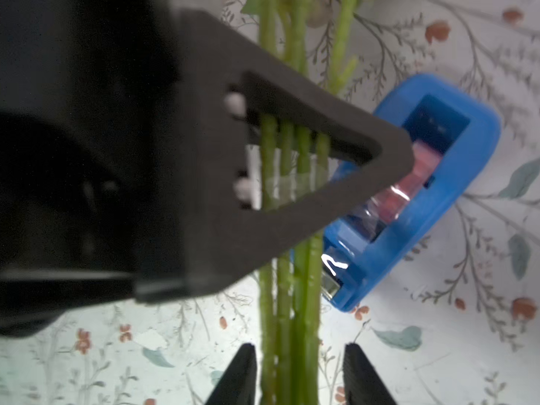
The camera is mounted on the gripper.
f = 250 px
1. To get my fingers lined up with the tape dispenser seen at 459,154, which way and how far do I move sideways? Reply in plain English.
Centering the tool tip on the tape dispenser seen at 459,154 calls for a sideways translation of 2.7 inches right.
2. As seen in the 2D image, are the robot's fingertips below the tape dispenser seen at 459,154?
Yep.
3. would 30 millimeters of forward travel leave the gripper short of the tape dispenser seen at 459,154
yep
